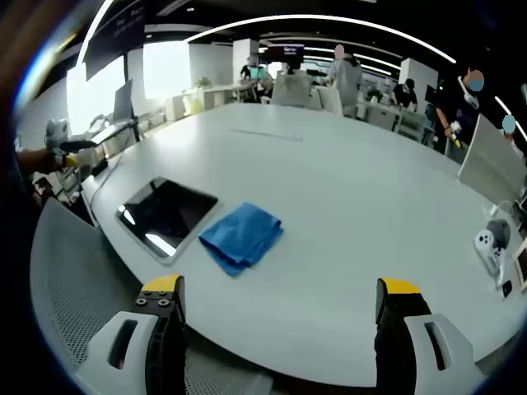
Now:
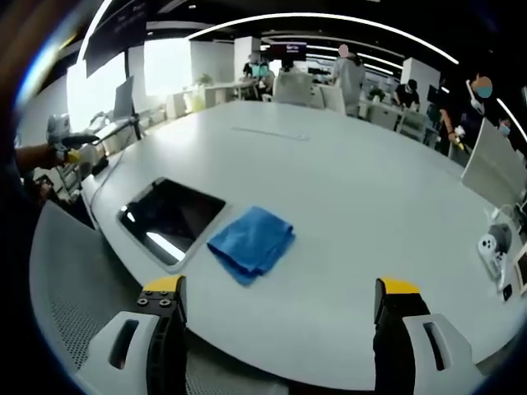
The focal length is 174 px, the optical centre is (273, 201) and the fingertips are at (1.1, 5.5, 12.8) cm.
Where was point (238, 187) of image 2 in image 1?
[233, 185]
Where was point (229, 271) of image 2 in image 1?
[219, 264]
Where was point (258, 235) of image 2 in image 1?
[247, 230]
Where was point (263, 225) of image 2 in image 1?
[252, 220]
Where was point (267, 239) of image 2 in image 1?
[255, 233]
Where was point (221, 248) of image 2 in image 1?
[212, 241]
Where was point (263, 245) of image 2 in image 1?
[251, 239]
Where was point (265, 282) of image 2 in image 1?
[254, 275]
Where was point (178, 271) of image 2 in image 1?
[171, 264]
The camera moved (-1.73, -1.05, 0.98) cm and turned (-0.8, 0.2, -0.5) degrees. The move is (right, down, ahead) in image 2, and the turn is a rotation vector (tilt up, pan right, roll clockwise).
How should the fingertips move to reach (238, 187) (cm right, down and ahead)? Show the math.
In image 1: (233, 185)
Lens distortion: small
Without the rotation = (233, 185) rotated by (0.8, -0.2, 0.5) degrees = (232, 182)
Disparity in x = 232 - 238 = -6 px, too small to triangulate
Depth ≈ 35.1 cm
Right of the camera ≈ -7.2 cm
Down from the camera ≈ -3.0 cm
From the fingertips = (right, down, depth) - fingertips = (-7.2, -3.0, 35.1) - (1.1, 5.5, 12.8) = (-8.3, -8.5, 22.3) cm
Between the fingers? no
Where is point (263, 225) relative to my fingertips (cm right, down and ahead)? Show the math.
In image 1: (252, 220)
Lens distortion: too large to triangulate
Depth ≈ 25.8 cm
Right of the camera = (x - centre x) × depth / focal length = (263 - 273) × 25.8 / 174 = -1.5 cm
Down from the camera = (y - centre y) × depth / focal length = (225 - 201) × 25.8 / 174 = 3.6 cm
From the fingertips = (right, down, depth) - fingertips = (-1.5, 3.6, 25.8) - (1.1, 5.5, 12.8) = (-2.6, -1.9, 13.0) cm
Between the fingers? no
